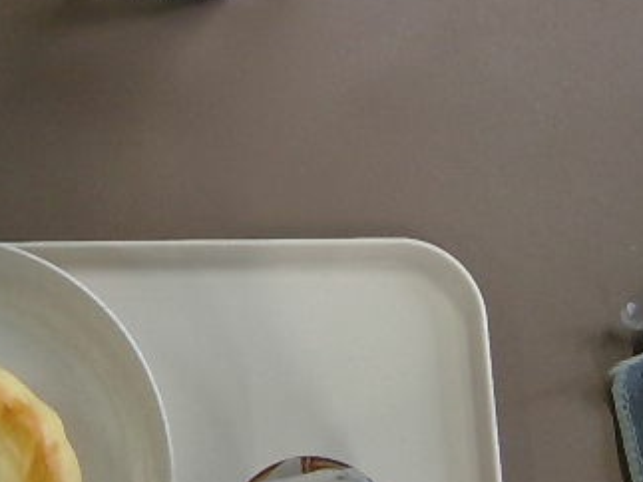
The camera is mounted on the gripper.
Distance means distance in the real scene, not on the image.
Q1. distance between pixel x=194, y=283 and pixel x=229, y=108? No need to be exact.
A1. Around 3 in

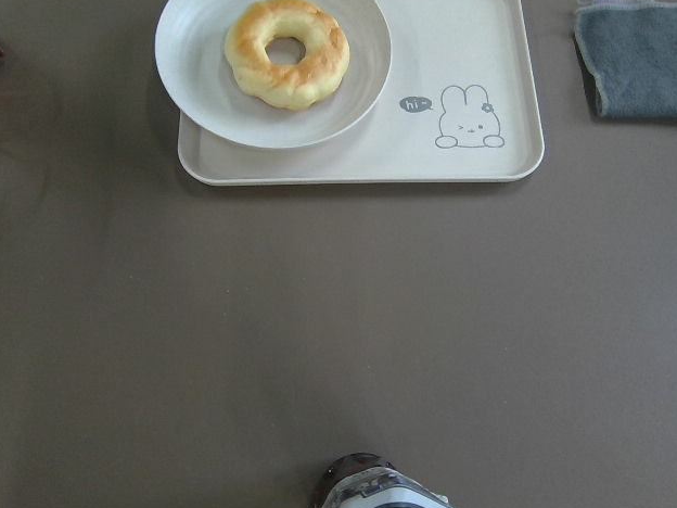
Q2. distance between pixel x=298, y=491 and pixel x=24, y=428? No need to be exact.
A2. Around 8 in

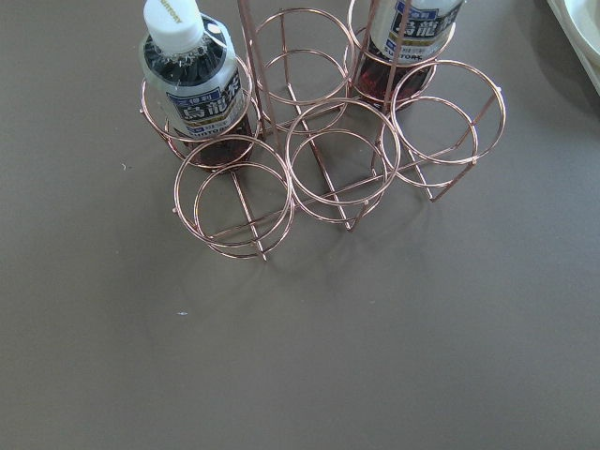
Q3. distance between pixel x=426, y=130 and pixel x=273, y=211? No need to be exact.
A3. Around 7 in

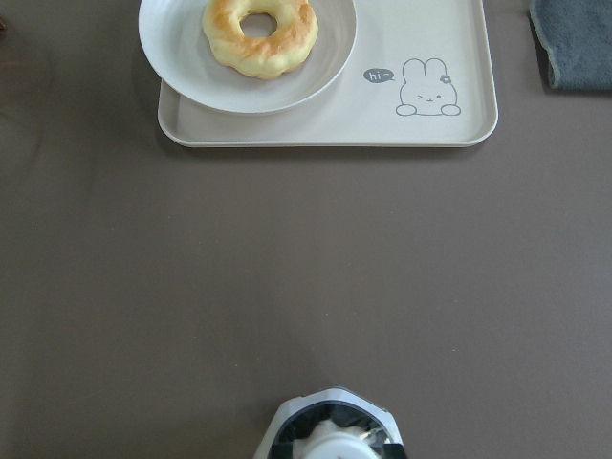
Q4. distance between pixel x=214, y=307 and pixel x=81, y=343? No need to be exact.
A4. Around 4 in

